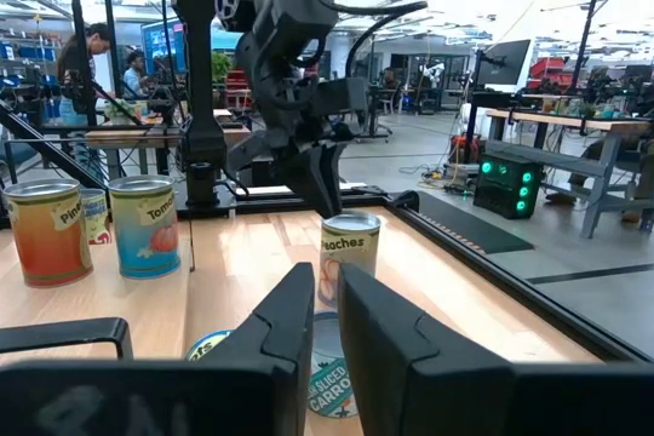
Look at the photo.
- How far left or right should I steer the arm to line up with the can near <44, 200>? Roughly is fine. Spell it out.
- ten inches left
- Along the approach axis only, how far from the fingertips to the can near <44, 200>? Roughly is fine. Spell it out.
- ten inches
